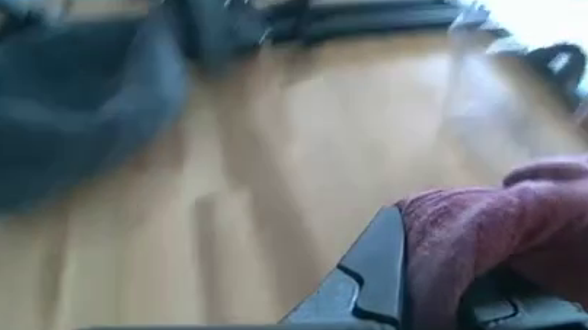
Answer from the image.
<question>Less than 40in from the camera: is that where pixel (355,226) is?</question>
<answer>Yes.</answer>
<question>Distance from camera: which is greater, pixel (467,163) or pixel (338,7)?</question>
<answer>Farther: pixel (338,7)</answer>
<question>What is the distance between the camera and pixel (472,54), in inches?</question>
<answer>Estimated at 22.7in.</answer>
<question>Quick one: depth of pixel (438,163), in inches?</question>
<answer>I'd estimate 17.3in.</answer>
